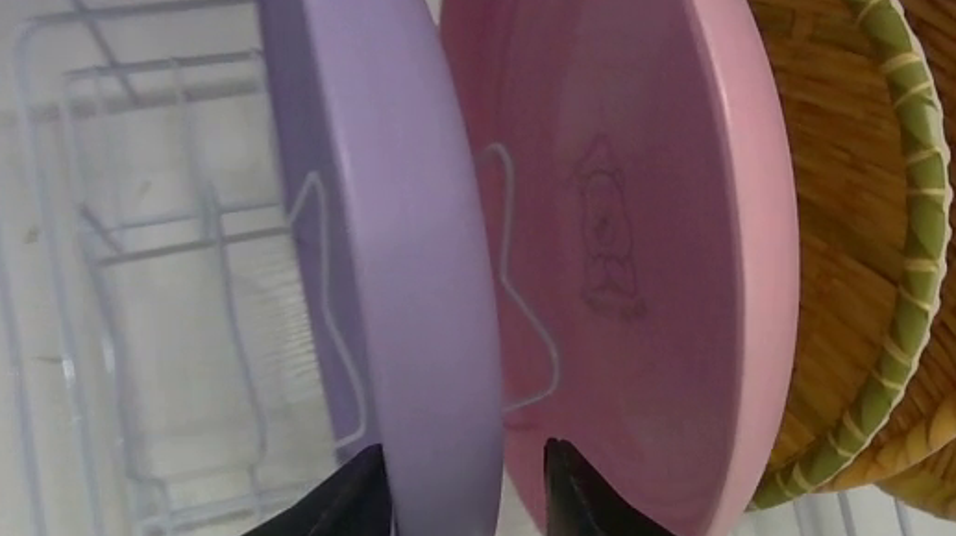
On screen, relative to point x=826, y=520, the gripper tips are higher.
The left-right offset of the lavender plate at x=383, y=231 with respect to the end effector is 1.1 centimetres left.
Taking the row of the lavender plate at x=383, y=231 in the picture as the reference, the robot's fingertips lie below it.
